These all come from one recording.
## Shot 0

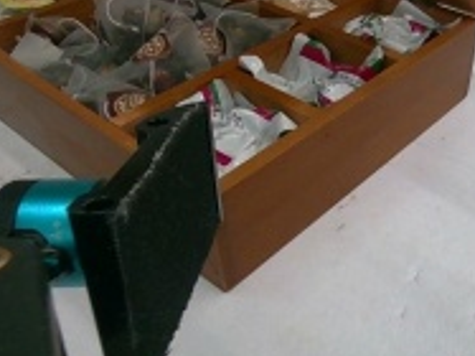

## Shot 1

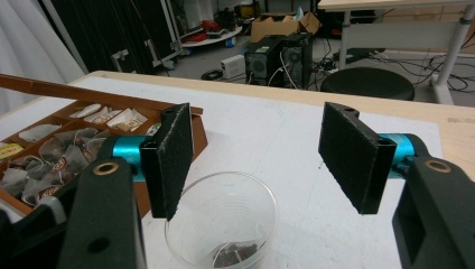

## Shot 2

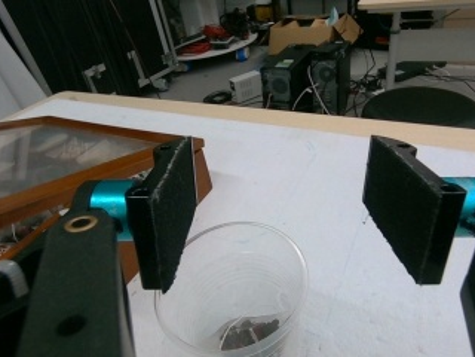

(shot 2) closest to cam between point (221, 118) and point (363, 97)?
point (221, 118)

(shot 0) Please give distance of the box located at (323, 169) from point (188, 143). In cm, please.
14.3 centimeters

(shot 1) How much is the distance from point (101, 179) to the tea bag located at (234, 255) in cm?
13.6 centimeters

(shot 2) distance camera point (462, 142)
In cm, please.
36.9 centimeters

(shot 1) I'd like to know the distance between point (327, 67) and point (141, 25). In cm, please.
157.7 centimeters

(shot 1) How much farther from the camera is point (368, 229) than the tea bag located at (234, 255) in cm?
4.6 centimeters

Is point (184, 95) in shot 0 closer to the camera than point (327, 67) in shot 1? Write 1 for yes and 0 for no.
1

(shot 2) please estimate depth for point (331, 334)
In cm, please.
20.7 centimeters

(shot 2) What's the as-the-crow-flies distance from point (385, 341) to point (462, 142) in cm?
28.7 centimeters

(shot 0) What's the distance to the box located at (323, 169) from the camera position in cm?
23.7 centimeters

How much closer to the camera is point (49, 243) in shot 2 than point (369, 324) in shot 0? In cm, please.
14.0 centimeters

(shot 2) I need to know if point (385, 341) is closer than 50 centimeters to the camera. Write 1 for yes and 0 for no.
1

